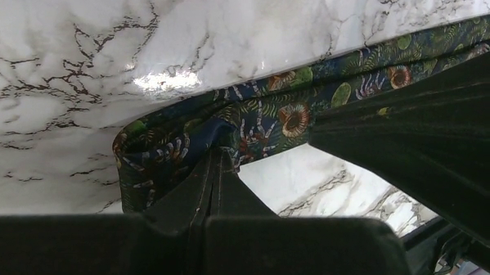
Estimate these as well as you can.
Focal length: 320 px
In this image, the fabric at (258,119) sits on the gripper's right.
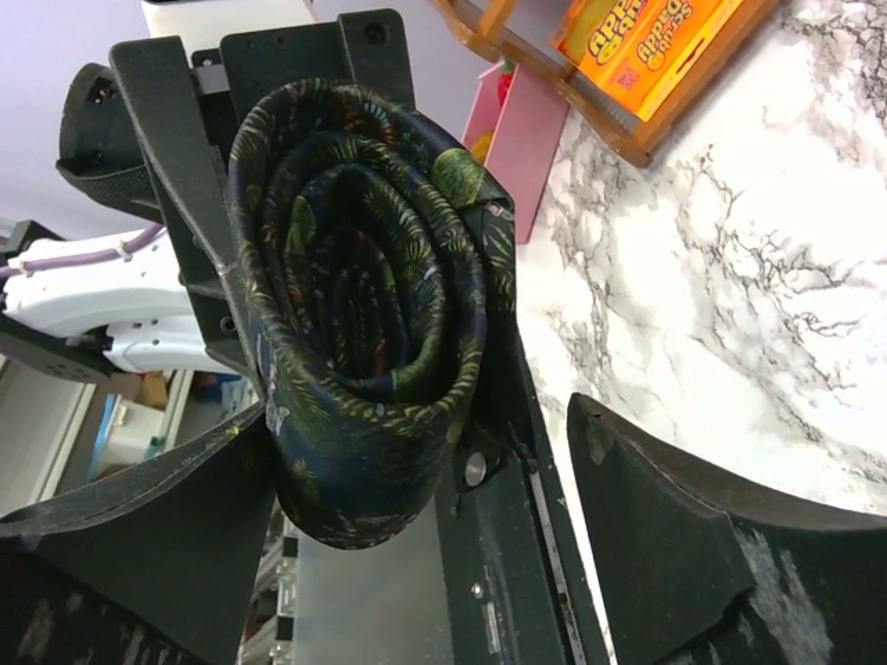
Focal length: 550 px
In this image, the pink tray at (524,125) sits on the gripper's right.
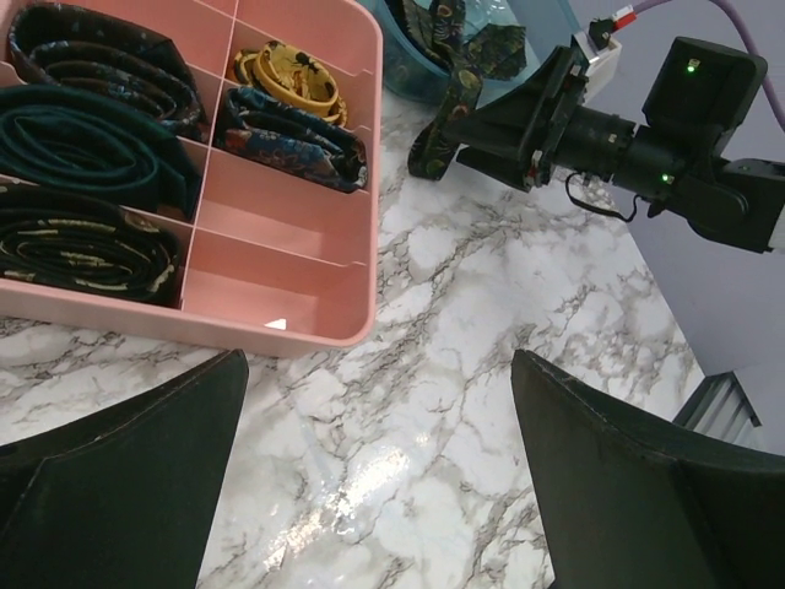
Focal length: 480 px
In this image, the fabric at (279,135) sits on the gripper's left.
